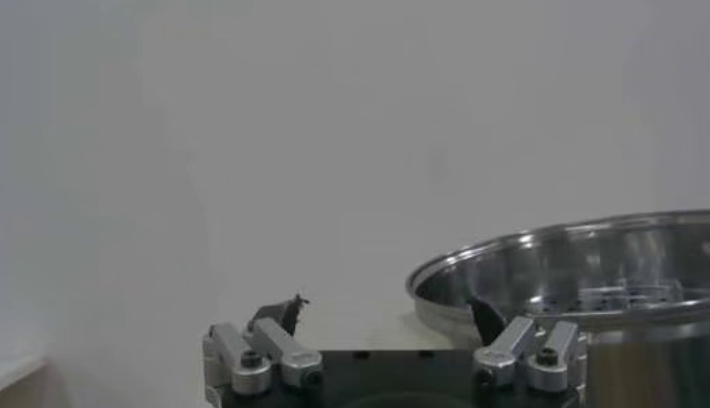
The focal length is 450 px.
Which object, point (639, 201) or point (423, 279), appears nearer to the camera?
point (423, 279)

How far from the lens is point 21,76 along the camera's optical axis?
1.987ft

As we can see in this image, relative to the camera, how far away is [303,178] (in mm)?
634

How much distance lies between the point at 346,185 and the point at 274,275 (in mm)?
166

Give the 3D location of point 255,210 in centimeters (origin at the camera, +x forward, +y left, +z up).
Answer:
(63.7, 14.1, -0.9)

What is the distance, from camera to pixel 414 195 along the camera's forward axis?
2.095 ft

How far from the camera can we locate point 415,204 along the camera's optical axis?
640 millimetres

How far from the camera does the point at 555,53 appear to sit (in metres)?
0.621

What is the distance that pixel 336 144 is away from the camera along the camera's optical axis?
630 mm

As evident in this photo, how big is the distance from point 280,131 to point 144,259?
0.872 feet

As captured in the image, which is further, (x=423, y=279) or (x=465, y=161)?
(x=465, y=161)

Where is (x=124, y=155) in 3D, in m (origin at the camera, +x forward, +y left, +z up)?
(0.623, 0.319, 0.067)

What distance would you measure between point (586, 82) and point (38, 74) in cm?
75.7

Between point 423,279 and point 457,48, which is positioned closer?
point 423,279

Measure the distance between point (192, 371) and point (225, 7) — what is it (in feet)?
1.706

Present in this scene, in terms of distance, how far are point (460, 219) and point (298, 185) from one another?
0.237 m

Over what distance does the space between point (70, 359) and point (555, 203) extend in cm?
74.0

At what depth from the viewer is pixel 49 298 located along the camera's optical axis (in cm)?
64.0

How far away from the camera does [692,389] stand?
0.686 ft

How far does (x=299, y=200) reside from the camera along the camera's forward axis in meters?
0.637

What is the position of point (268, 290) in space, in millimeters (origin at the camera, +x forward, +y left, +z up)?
(650, 125, -125)
